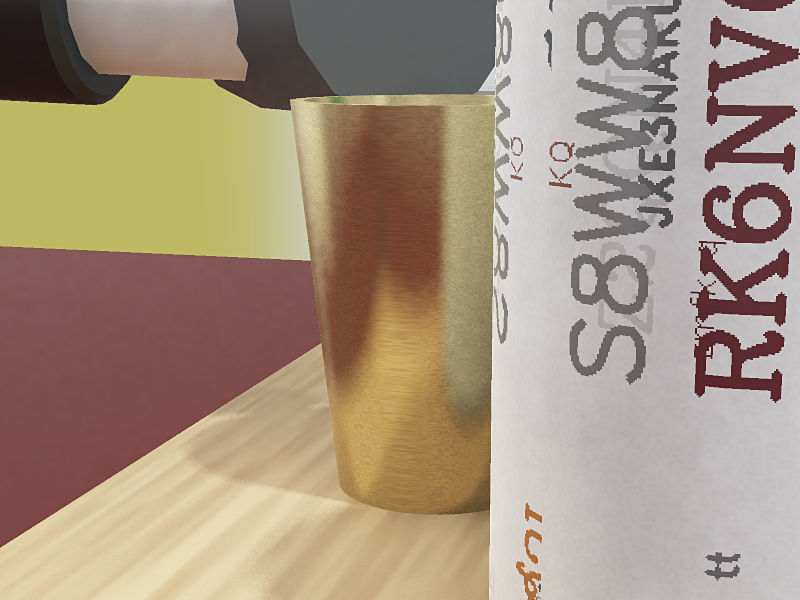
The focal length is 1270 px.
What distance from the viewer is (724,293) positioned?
0.17m

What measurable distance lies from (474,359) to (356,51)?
9.0cm

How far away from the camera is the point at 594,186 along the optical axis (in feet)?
0.57

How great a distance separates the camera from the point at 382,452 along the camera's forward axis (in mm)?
285

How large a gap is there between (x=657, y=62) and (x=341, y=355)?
0.446 feet

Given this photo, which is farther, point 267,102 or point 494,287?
point 267,102

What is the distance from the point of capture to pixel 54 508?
7.957ft

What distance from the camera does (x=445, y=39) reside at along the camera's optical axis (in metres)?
0.33

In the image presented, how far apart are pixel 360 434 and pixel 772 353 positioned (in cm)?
13.6

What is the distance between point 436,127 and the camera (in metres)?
0.26

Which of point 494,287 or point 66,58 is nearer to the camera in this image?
point 494,287

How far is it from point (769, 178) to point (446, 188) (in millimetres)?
107

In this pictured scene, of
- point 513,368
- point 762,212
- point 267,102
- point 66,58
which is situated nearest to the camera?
point 762,212

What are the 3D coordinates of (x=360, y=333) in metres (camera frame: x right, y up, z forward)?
(-0.009, -0.007, 0.279)

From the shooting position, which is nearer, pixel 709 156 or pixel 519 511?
pixel 709 156

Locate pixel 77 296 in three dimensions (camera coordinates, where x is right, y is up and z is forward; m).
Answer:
(-1.154, 0.013, 4.528)

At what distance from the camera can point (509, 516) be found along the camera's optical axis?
0.20 meters

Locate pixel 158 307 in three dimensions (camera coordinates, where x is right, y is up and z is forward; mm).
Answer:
(-826, -26, 4330)

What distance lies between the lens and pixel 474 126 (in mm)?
260

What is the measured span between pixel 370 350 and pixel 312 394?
0.11 metres

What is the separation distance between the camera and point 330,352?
0.953ft

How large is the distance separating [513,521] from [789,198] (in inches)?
2.69

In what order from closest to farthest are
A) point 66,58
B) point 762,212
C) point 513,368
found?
point 762,212 < point 513,368 < point 66,58
